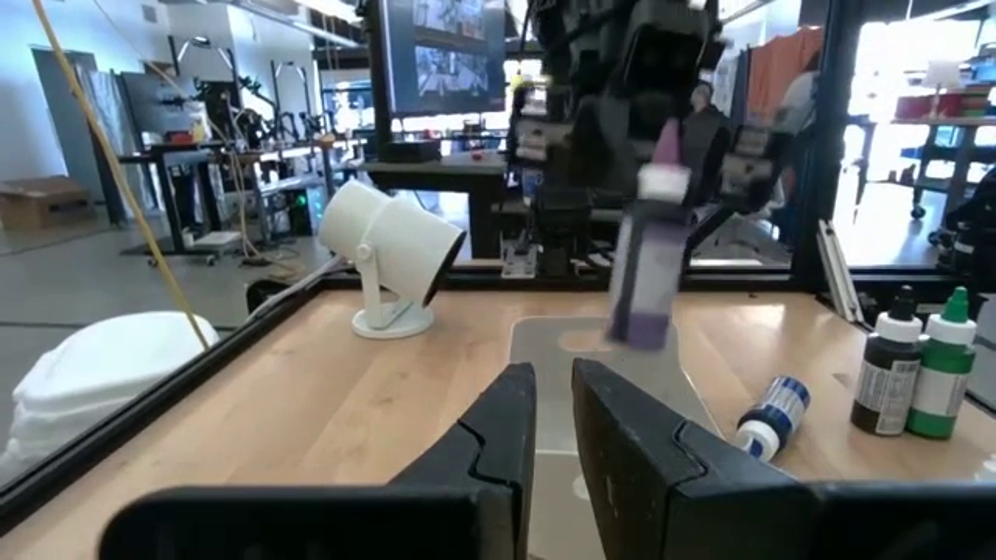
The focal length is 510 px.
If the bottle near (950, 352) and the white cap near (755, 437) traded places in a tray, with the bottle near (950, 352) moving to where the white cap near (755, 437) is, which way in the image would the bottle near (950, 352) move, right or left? left
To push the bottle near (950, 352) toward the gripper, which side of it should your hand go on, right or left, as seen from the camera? right
